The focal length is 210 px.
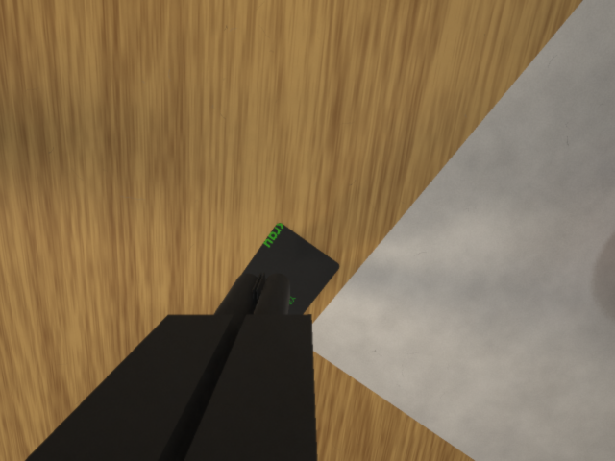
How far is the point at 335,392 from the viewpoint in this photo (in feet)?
0.558

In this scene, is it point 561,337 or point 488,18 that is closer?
point 488,18

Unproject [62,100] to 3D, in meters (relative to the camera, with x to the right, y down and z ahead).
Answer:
(-0.156, -0.083, 0.137)

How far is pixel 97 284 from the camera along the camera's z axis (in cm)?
15.9

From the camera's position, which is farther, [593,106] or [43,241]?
[43,241]

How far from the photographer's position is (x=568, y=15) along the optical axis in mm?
122

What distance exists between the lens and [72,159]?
143 millimetres

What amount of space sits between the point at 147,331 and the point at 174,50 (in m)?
0.196

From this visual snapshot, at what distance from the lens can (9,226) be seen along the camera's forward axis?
153 mm

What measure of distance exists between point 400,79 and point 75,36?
199 mm

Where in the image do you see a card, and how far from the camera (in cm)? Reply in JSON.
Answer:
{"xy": [295, 264], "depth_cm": 15.1}

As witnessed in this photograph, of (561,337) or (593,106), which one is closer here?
(593,106)

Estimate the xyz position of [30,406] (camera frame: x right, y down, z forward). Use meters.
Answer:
(-0.234, 0.149, 0.180)

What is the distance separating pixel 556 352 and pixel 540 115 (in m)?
0.169

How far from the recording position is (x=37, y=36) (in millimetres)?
131

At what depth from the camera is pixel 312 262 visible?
151 millimetres

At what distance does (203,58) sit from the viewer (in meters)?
0.131

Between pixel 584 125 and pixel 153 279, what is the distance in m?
0.302
